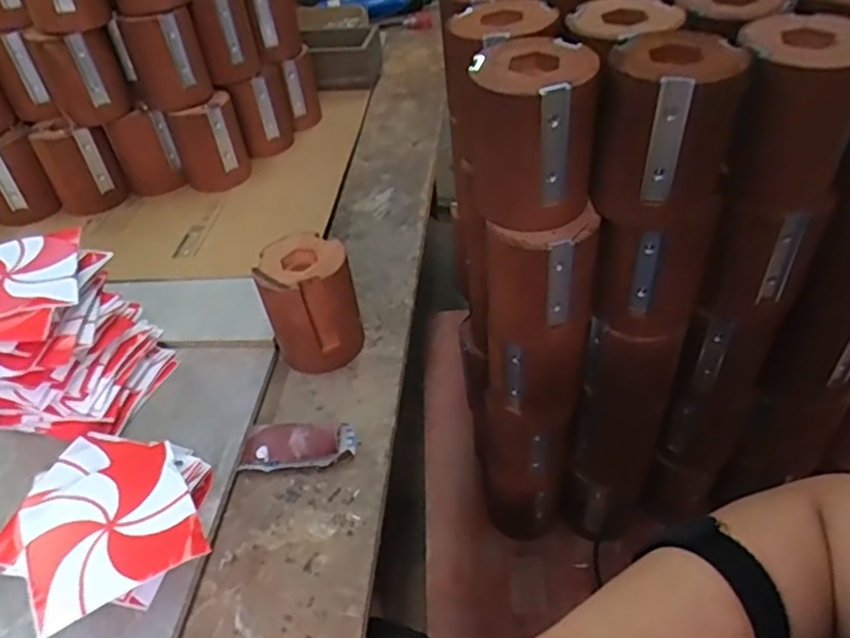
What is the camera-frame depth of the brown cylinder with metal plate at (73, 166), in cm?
78.3
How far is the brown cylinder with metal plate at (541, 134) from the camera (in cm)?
43.7
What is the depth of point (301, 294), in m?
0.541
